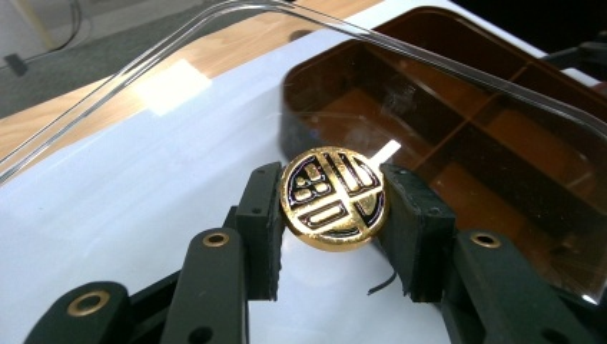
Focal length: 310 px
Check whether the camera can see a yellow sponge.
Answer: no
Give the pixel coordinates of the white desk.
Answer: (129, 187)
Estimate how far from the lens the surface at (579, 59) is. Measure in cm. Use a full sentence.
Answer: The photo places the surface at (579, 59) at a depth of 37.6 cm.
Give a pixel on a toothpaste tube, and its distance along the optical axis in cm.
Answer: I don't see any toothpaste tube in this image.
